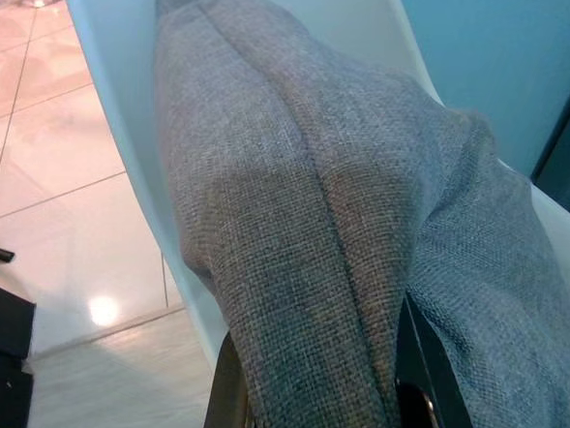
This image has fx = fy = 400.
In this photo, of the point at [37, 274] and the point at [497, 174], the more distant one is the point at [37, 274].
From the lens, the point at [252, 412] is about 60 millimetres away.
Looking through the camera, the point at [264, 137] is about 94 millimetres away.
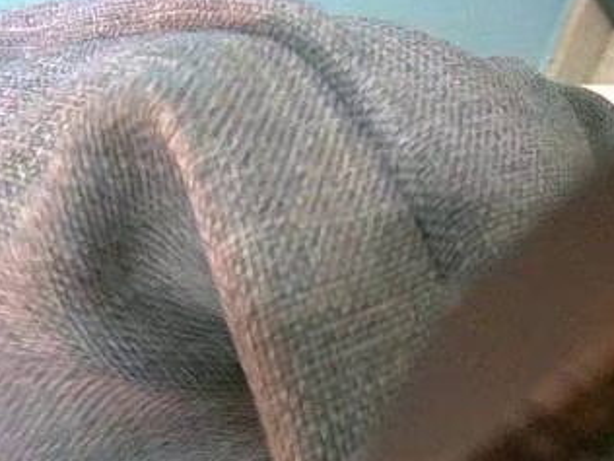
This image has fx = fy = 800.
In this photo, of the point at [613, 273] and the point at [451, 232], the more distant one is the point at [451, 232].
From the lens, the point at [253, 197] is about 82 millimetres away.
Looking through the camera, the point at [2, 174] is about 93 millimetres away.
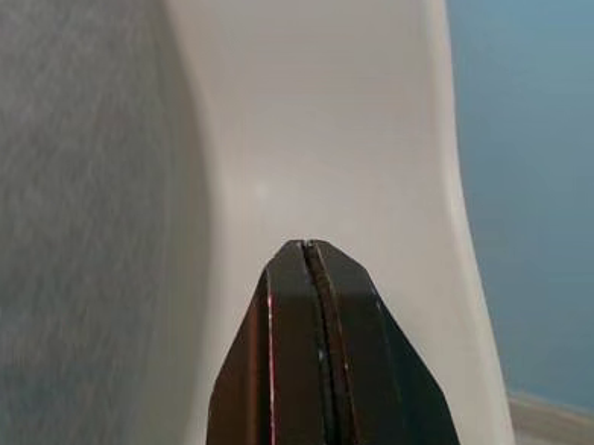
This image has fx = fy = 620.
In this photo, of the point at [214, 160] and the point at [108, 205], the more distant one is the point at [214, 160].
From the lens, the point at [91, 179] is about 221 millimetres away.
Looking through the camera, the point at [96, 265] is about 202 millimetres away.
